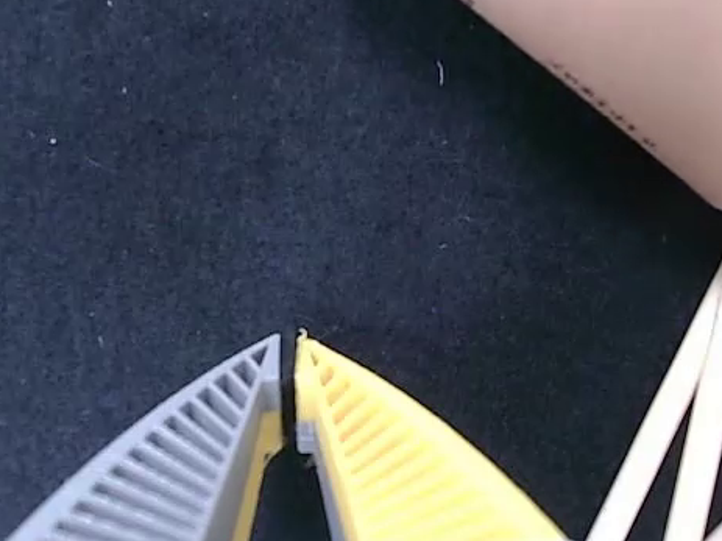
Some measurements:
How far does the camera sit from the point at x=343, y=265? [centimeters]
15.9 cm
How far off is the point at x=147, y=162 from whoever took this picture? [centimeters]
16.3 cm
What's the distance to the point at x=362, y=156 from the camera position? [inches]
6.4 in
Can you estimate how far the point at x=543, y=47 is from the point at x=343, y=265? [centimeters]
6.2 cm
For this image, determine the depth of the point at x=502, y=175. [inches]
6.3 in
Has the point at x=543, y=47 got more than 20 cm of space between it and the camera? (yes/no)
no
